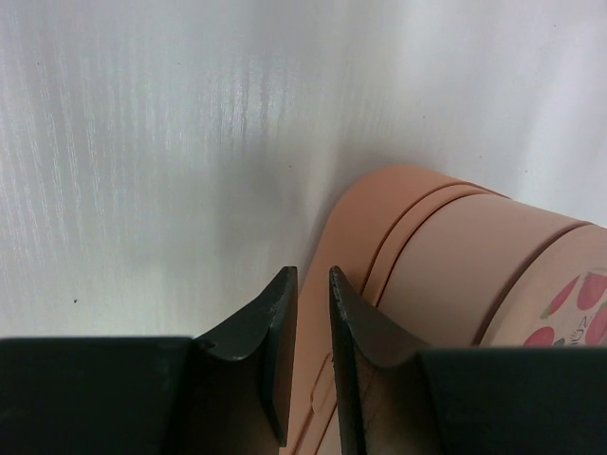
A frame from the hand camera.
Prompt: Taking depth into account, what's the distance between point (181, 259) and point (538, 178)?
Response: Roughly 9.2 inches.

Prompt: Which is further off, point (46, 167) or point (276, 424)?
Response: Point (46, 167).

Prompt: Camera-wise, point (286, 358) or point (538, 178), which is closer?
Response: Point (286, 358).

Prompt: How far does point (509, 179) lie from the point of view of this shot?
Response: Roughly 9.2 inches.

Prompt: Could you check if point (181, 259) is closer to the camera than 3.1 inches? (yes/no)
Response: No.

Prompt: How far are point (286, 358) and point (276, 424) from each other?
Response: Roughly 0.9 inches.

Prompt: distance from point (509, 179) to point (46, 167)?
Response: Roughly 9.5 inches.

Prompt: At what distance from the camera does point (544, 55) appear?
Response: Roughly 8.0 inches.

